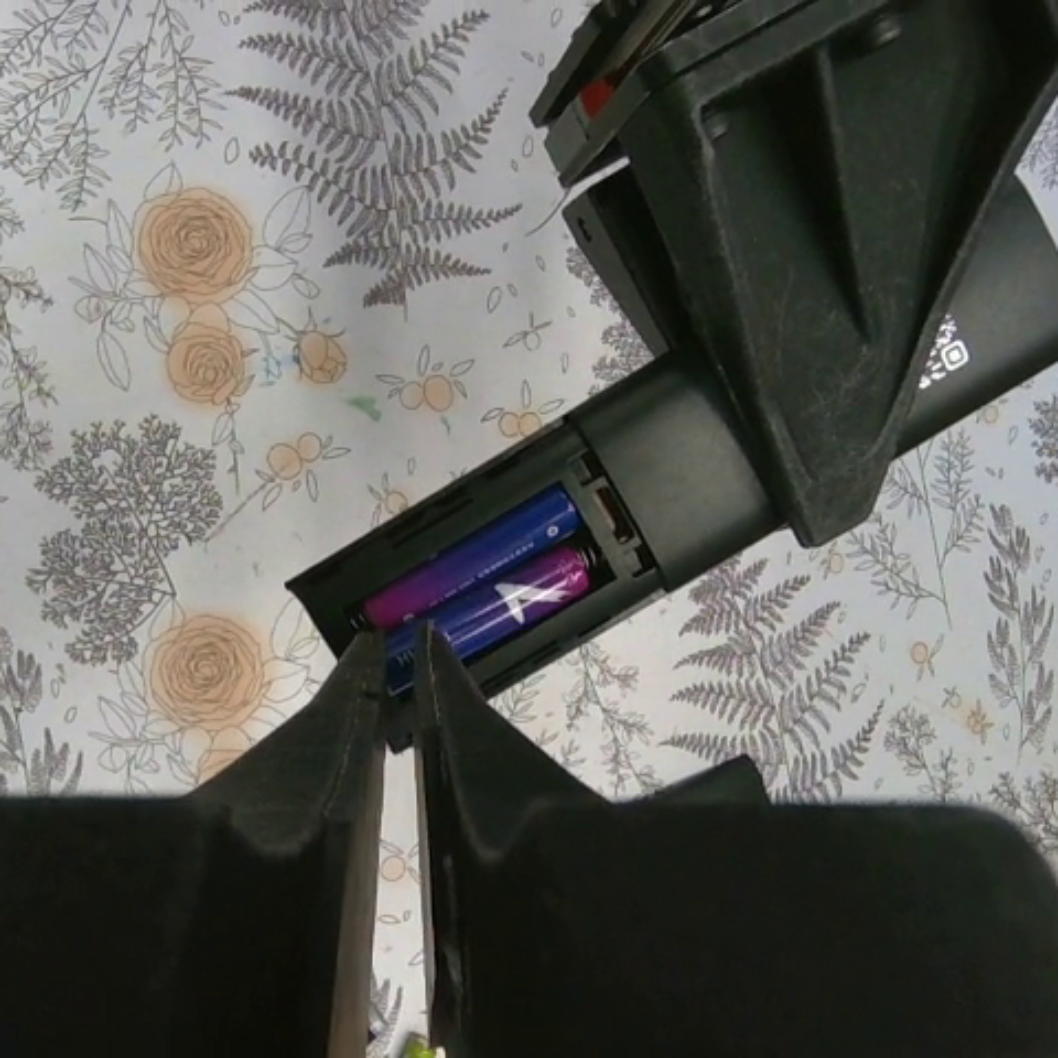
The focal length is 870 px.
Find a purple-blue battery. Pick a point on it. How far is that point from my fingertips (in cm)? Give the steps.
Where the fingertips would meet: at (400, 650), depth ≈ 14.9 cm
Purple-blue battery: at (536, 527), depth ≈ 15.6 cm
Ahead = object depth - fingertip depth = 15.6 - 14.9 = 0.7 cm
Right of the fingertips ≈ 2.4 cm
Down from the fingertips ≈ -2.1 cm
Distance = √(ahead² + right² + down²) = √(0.7² + 2.4² + (-2.1)²) = 3.3 cm
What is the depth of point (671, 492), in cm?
15.5
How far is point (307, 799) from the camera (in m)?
0.08
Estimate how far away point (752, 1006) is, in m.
0.03
